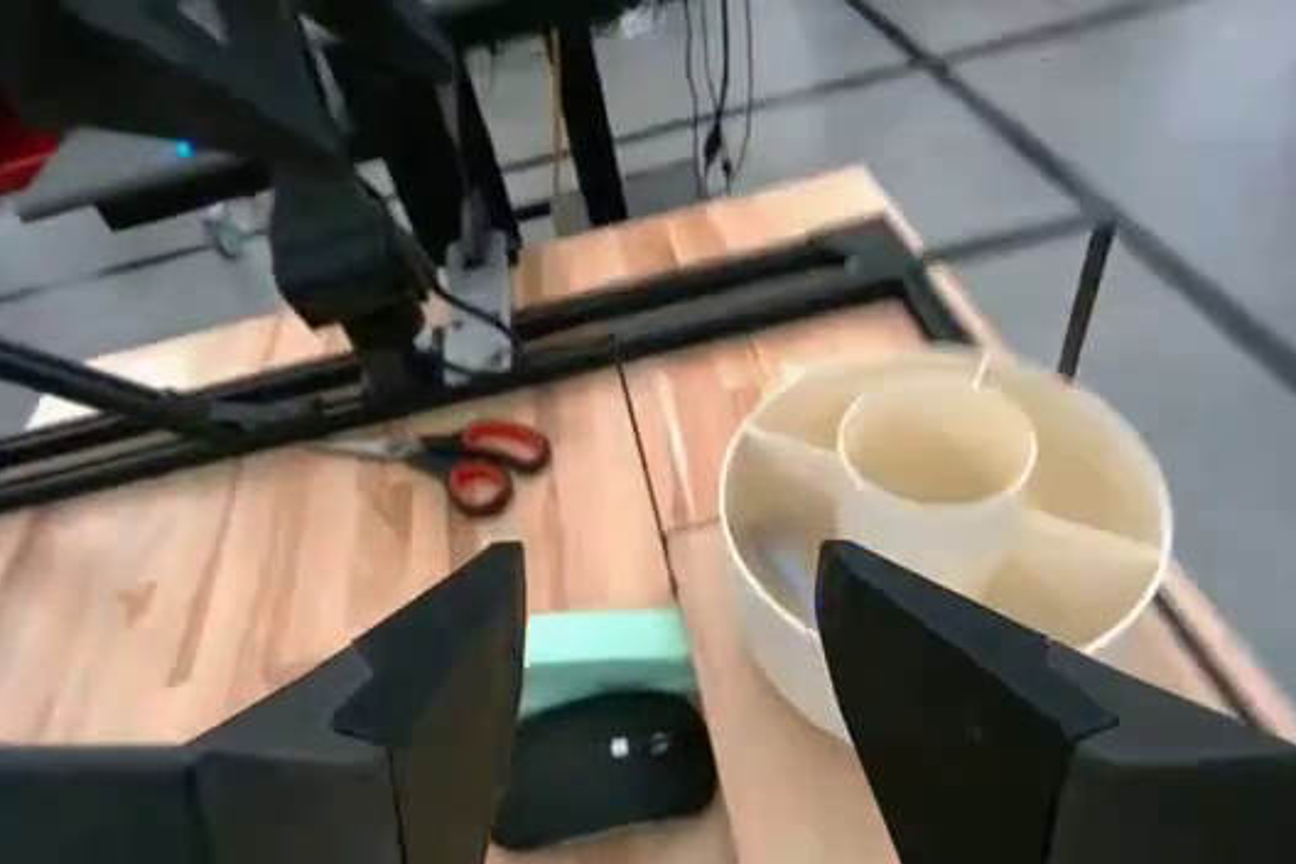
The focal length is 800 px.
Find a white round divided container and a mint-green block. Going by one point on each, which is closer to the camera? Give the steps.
White round divided container: at (1076, 580), depth ≈ 26.7 cm
Mint-green block: at (600, 651), depth ≈ 37.4 cm
Depths: 26.7 < 37.4
Answer: white round divided container
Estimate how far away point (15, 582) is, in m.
0.559
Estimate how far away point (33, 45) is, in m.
0.182
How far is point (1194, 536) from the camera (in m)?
1.325
